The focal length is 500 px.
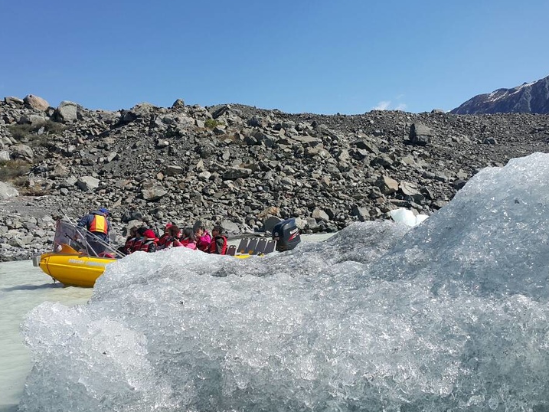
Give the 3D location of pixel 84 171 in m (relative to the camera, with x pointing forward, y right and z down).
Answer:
(18.40, -7.14, -1.31)

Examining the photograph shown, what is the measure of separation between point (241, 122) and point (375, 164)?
6.07 meters

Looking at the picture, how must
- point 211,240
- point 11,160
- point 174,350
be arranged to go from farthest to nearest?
1. point 11,160
2. point 211,240
3. point 174,350

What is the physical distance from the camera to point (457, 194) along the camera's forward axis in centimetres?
360

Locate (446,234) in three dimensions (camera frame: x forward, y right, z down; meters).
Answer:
(3.33, 1.14, 0.19)

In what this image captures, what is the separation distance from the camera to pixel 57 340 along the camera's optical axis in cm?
264

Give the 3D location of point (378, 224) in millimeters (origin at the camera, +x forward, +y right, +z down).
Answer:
(4968, 1035, 187)

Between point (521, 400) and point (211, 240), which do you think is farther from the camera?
point (211, 240)

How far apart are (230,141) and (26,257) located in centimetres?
1044

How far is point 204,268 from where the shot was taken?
4.49 m

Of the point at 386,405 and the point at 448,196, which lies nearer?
the point at 386,405

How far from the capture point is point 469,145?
1072 inches

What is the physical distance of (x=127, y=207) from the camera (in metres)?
15.0

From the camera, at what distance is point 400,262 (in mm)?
3361

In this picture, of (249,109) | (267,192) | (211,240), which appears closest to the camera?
(211,240)

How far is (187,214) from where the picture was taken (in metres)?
14.5

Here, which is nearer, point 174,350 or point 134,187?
point 174,350

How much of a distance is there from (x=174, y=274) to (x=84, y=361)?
5.19ft

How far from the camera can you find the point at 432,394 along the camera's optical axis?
2.21 meters

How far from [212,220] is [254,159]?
4.92 m

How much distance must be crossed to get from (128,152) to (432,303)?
59.7 feet

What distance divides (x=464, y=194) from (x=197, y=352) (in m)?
2.11

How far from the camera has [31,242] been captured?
11665mm
